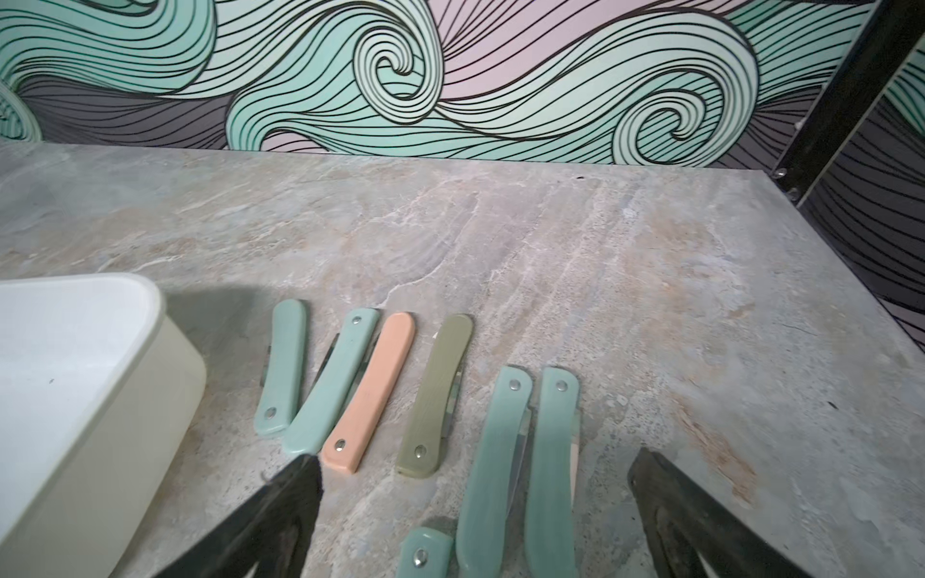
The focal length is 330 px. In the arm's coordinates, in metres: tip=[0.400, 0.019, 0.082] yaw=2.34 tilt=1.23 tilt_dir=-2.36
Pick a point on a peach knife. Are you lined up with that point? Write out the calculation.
Peach knife: pixel (373, 390)
Where the gripper would land, going straight down: (476, 524)
Offset right in the image ≈ -0.060 m
Offset up in the image ≈ 0.061 m
Image right, in the arm's axes = (cos(yaw), sin(yaw)) = (cos(2.34), sin(2.34)) = (-0.696, 0.718)
Image up, in the arm's axes = (-sin(yaw), cos(yaw)) = (-0.718, -0.696)
Move = offset right · image right + offset up · image up = -0.060 · (-0.696, 0.718) + 0.061 · (-0.718, -0.696) = (-0.002, -0.086) m
Goal = tip + move = (0.400, 0.019) + (-0.002, -0.086) = (0.398, -0.067) m
Length of the move = √((-0.002)² + (-0.086)²) = 0.086 m
Lined up (within 0.02 m)? 0.086 ≥ 0.02, so no
